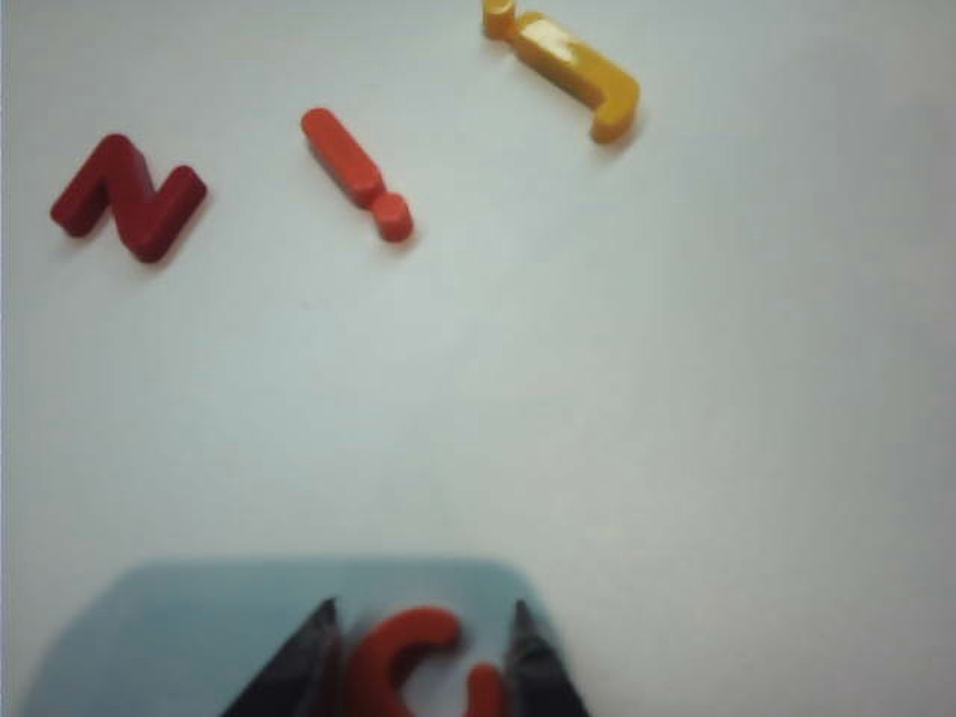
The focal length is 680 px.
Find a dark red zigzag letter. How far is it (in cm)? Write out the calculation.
Position in the image: (114, 179)
Opposite edges: (81, 167), (177, 234)
Apparent size = sqrt((177 - 81)^2 + (234 - 167)^2) = 117 px
Physical size: about 2.3 cm
Depth = focal length * physical size / apparent size = 680 * 2.3 / 117 = 13.4 cm
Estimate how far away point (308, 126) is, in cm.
13.3
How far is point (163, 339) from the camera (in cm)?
12.7
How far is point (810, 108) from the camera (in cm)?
13.6
